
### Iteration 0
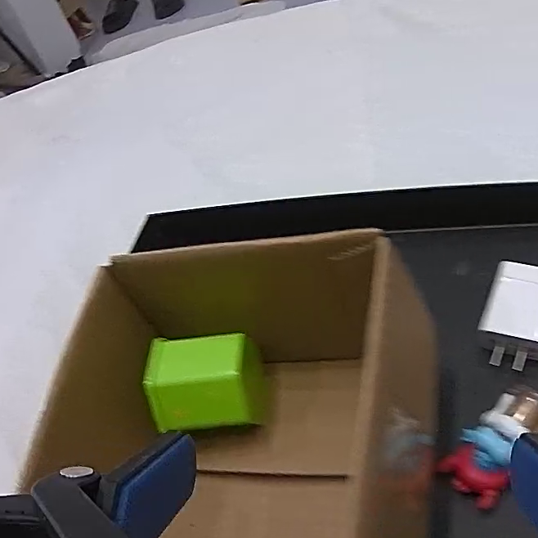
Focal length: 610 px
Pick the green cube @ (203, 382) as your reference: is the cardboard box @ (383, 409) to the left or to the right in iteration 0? right

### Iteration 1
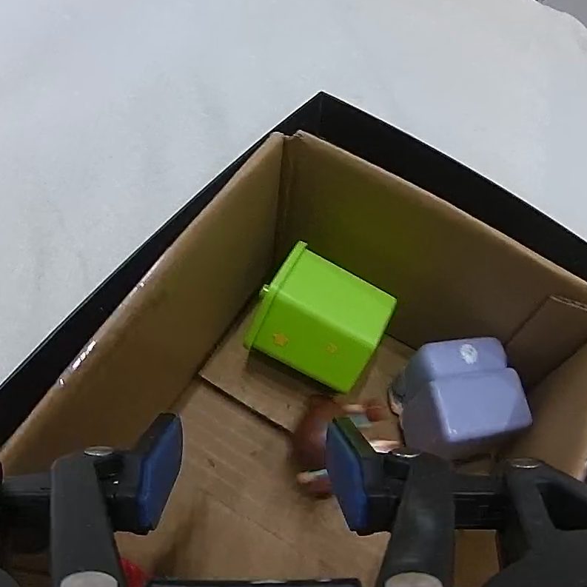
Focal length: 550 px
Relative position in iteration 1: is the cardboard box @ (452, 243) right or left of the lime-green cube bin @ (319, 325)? right
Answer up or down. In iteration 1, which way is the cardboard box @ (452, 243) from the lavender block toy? up
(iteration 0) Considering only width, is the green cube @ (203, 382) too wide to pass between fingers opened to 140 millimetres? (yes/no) no
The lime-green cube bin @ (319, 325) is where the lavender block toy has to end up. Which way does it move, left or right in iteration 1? left
